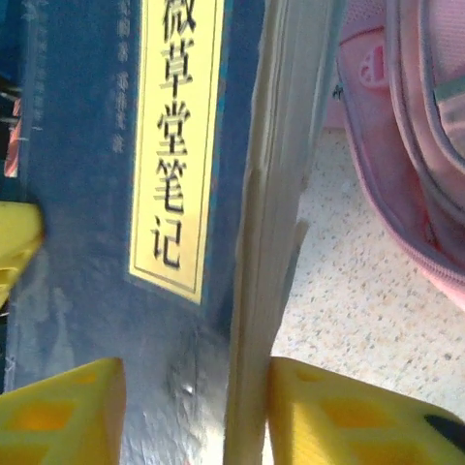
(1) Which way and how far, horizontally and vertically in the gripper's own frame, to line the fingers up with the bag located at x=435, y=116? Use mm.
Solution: Right: 116 mm and up: 44 mm.
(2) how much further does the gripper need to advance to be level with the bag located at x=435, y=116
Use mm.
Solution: Roughly 119 mm.
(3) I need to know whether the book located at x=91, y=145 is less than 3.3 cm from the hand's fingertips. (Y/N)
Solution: N.
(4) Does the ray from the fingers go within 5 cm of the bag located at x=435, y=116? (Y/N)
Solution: N.
